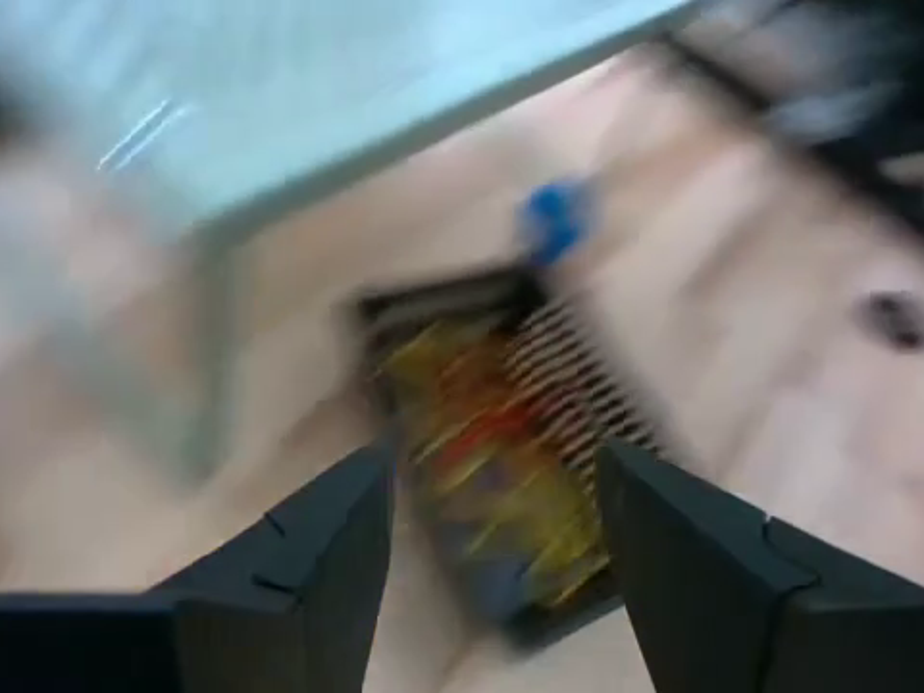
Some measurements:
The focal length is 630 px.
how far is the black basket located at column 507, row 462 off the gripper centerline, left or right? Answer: 1.8 cm to the right
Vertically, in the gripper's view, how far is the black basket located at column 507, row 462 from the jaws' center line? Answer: 9.1 cm down
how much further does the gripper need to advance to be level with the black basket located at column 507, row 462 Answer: Approximately 15.7 cm
